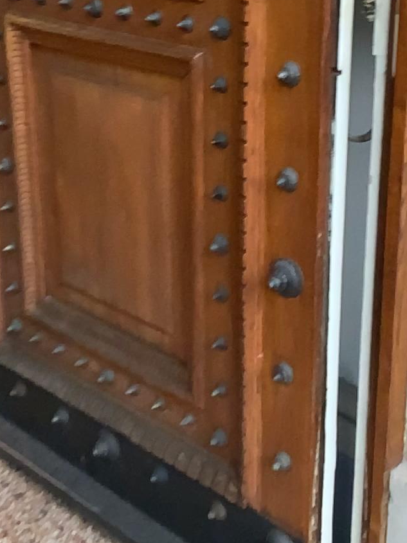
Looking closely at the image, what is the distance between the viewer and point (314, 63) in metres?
1.68

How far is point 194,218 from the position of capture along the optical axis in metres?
2.05

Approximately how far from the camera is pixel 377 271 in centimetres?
177

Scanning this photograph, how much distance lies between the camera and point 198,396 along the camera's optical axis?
2.18m

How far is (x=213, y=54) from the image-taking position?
1.86 meters

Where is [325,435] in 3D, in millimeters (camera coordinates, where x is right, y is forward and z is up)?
(223, 1932, -298)

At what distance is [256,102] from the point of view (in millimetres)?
1799

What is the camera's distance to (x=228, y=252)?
199 cm

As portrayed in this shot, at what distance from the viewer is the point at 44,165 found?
93.5 inches

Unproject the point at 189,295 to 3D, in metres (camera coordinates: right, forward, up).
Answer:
(-0.03, 2.13, -0.05)

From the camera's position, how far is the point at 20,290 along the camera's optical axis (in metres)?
2.54
